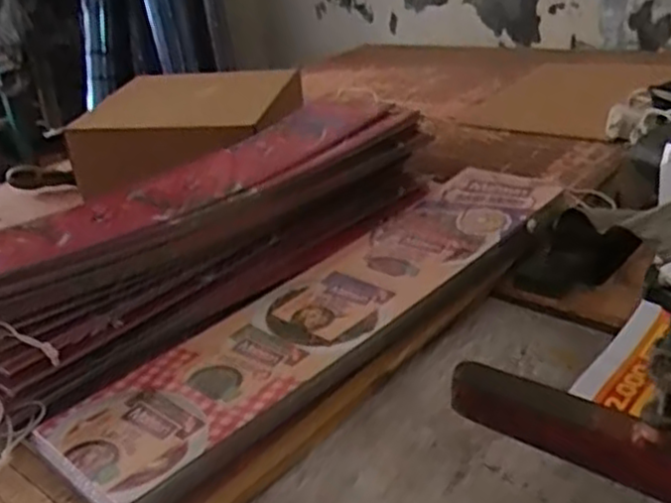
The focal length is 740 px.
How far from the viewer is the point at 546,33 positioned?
191.3 centimetres

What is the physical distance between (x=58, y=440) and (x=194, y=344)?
5.41 inches

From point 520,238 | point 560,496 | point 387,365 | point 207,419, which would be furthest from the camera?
point 520,238

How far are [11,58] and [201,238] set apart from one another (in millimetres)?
2067

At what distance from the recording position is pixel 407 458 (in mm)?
535

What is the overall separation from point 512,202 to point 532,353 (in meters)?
0.215

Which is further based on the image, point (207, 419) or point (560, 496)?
point (207, 419)

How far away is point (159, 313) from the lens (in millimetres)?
663

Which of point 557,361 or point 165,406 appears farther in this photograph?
point 557,361

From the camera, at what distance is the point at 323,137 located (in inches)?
33.84

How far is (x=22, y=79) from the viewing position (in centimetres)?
247.0

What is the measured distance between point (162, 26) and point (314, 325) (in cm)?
189.3

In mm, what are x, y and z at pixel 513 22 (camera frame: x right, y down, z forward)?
(467, -601, 1974)

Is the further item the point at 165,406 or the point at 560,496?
the point at 165,406

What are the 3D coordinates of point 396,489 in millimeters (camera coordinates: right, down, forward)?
(42, 164, 511)

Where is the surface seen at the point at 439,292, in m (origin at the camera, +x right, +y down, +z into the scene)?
(0.094, 0.037, 0.679)

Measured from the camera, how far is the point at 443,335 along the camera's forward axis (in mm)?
665

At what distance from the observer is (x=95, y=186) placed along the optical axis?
893 millimetres

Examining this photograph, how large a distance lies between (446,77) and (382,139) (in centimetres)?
60.4

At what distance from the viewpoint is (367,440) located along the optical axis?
1.816ft

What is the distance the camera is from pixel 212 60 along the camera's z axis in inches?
94.25

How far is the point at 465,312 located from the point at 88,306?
0.337m

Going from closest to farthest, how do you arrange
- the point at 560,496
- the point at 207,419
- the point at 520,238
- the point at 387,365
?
1. the point at 560,496
2. the point at 207,419
3. the point at 387,365
4. the point at 520,238
